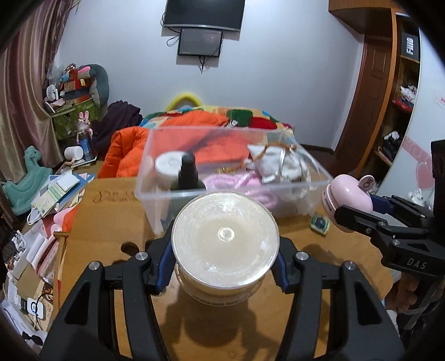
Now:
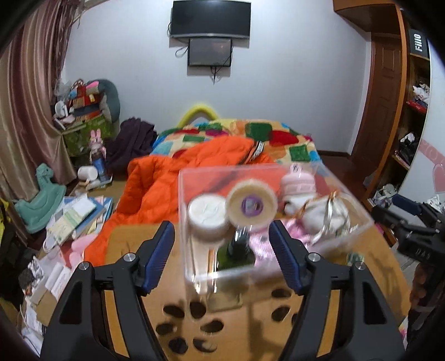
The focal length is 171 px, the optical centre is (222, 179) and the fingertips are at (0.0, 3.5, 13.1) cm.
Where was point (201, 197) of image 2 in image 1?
[170, 153]
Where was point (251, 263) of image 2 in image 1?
[200, 188]
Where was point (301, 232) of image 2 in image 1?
[258, 181]
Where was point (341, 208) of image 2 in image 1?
[299, 162]
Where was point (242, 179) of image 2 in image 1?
[210, 144]
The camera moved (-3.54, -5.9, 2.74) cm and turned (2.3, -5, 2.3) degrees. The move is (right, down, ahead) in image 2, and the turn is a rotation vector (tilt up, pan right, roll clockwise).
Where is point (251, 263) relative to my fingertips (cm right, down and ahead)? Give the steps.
Same point in image 1: (200, 188)
Lens distortion: too large to triangulate
Depth by eye ≈ 15.4 cm
Right of the camera ≈ 2.9 cm
Down from the camera ≈ 8.4 cm
From the fingertips = (right, down, depth) − fingertips = (2.9, 8.4, 15.4) − (0.0, 3.5, 13.1) = (2.9, 4.9, 2.3) cm
Would the fingertips close on that exact spot? no
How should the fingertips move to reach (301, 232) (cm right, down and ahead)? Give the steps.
Same point in image 1: (258, 181)
Lens distortion: too large to triangulate
Depth by eye ≈ 21.0 cm
Right of the camera ≈ 10.9 cm
Down from the camera ≈ 7.4 cm
From the fingertips = (right, down, depth) − fingertips = (10.9, 7.4, 21.0) − (0.0, 3.5, 13.1) = (10.9, 3.9, 7.9) cm
Would the fingertips close on that exact spot? no
